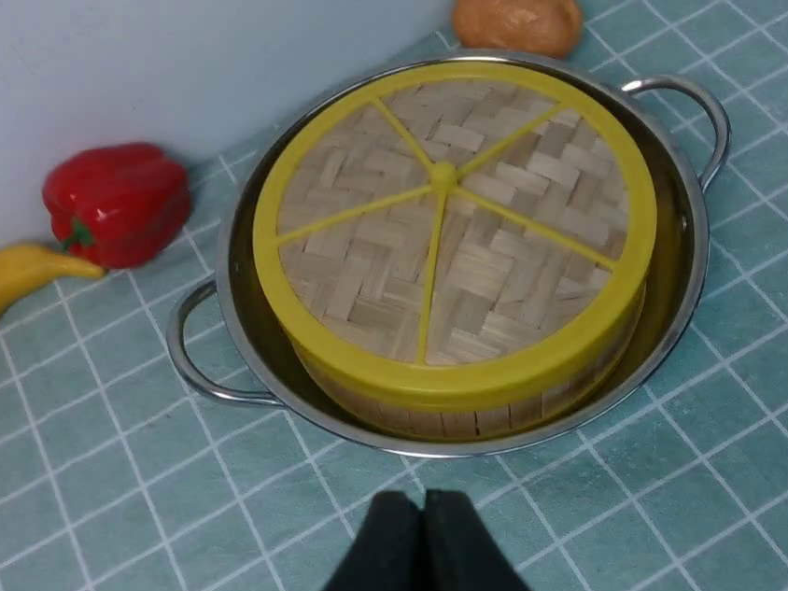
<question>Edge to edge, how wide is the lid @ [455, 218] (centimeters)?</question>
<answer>It's about 21 cm across.</answer>
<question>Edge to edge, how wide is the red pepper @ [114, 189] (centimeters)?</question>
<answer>It's about 9 cm across.</answer>
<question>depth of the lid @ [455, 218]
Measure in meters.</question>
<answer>That's 0.43 m.</answer>
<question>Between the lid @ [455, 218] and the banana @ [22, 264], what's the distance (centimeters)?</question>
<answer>That's roughly 31 cm.</answer>
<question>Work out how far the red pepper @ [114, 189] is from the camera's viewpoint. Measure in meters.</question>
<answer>0.53 m or so.</answer>
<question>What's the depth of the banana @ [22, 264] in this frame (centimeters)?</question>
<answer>Depth: 56 cm.</answer>
